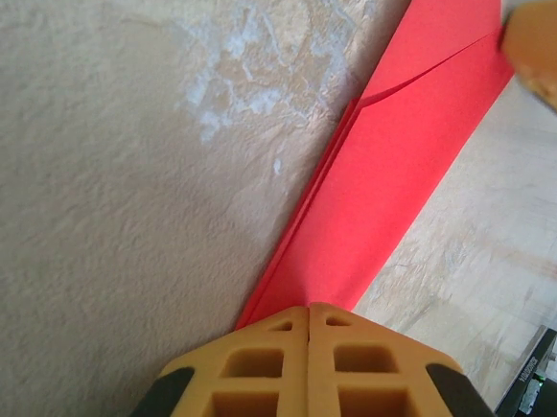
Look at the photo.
How much reach is still needed along the approach axis to get level with the red paper at pixel (442, 72)? I need it in cm. -> 4.1 cm
The red paper at pixel (442, 72) relative to the end effector axis, up/down, as seen from the wrist camera? I need it in cm. -> up by 5.4 cm
Align with the red paper at pixel (442, 72): left or right? -> right
